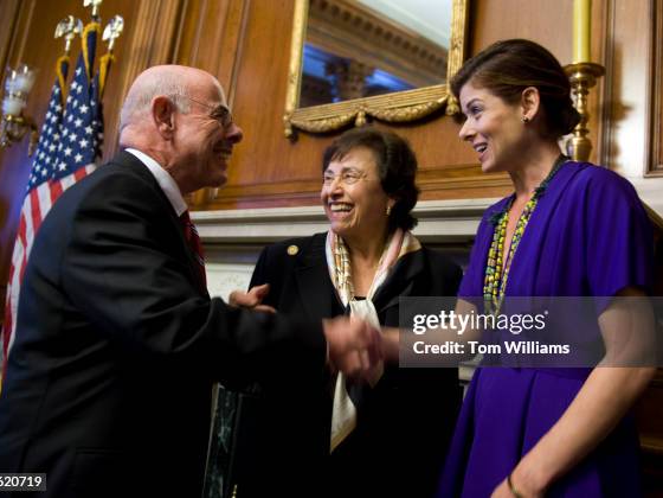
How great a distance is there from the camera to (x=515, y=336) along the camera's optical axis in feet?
3.65

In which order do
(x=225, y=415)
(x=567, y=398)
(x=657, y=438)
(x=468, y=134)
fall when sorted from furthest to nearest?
(x=225, y=415)
(x=657, y=438)
(x=468, y=134)
(x=567, y=398)

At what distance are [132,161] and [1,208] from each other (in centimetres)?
356

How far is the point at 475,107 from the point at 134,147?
30.8 inches

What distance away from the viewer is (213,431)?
2.38 metres

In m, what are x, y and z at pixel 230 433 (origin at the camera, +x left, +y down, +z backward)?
(0.39, 0.71, -2.20)

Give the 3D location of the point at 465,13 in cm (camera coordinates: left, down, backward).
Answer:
(-54, -94, -228)

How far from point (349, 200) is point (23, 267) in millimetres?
2247

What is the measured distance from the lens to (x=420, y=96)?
7.77 ft

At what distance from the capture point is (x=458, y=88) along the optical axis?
4.42 feet

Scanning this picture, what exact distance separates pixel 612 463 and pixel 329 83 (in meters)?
2.16

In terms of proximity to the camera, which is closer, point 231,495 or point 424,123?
point 231,495

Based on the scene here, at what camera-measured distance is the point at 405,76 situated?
96.3 inches

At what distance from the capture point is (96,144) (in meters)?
3.19

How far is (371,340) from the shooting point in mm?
1221

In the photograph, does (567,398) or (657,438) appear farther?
(657,438)

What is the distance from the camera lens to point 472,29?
2.31 meters

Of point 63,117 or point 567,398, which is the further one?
point 63,117

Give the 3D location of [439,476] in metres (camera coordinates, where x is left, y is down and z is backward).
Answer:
(-0.25, 0.53, -1.33)

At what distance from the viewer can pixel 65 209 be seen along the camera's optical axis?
108 centimetres

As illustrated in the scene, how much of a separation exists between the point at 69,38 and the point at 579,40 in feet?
10.0

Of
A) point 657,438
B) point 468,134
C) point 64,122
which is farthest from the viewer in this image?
point 64,122

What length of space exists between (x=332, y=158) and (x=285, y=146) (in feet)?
3.55
